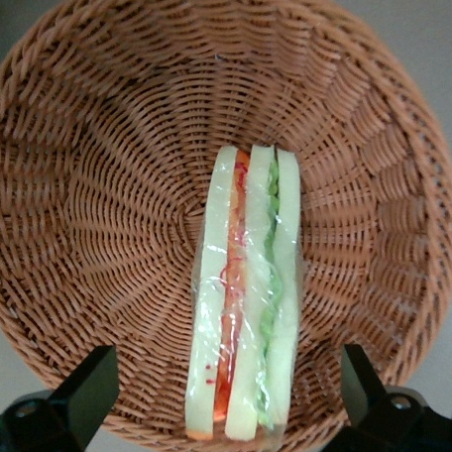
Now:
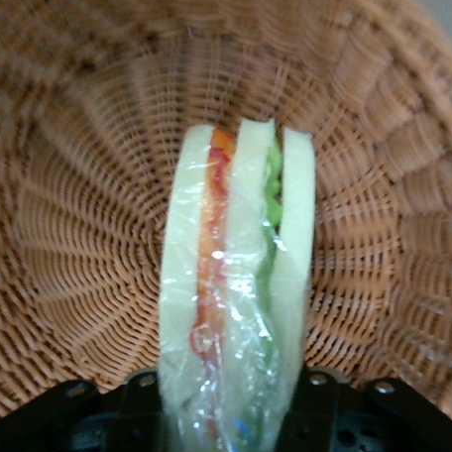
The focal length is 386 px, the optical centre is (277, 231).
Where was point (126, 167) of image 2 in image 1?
[162, 162]
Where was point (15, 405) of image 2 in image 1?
[67, 356]
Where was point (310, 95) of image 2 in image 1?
[310, 107]
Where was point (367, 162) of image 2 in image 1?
[352, 159]
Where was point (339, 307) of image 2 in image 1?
[330, 274]
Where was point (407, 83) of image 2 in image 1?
[381, 103]
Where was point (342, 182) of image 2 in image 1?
[333, 176]
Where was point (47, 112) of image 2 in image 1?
[97, 118]
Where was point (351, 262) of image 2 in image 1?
[339, 237]
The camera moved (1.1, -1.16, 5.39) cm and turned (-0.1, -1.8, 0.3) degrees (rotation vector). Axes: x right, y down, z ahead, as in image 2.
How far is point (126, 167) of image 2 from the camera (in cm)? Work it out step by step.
Same point in image 1: (162, 162)
Lens distortion: small
With the camera's turn undone = (162, 162) rotated by (0.1, 1.8, -0.3) degrees = (175, 162)
Shift in x = 175 - 126 = 49 px
Pixels from centre = 175 - 277 = -102 px
Depth = (focal length × move right - pixels from centre × move ahead) / shift = (386 × 1.1 - (-102) × 5.39) / 49 = (424.6 - (-549.78)) / 49 = 974.38 / 49 = 19.9 cm
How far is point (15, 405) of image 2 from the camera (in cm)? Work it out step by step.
Same point in image 1: (67, 356)
Lens distortion: small
With the camera's turn undone = (67, 356) rotated by (0.1, 1.8, -0.3) degrees = (83, 354)
Shift in x = 83 - 15 = 68 px
Pixels from centre = 83 - 277 = -194 px
Depth = (focal length × move right - pixels from centre × move ahead) / shift = (386 × 1.1 - (-194) × 5.39) / 68 = (424.6 - (-1045.66)) / 68 = 1470.26 / 68 = 21.6 cm
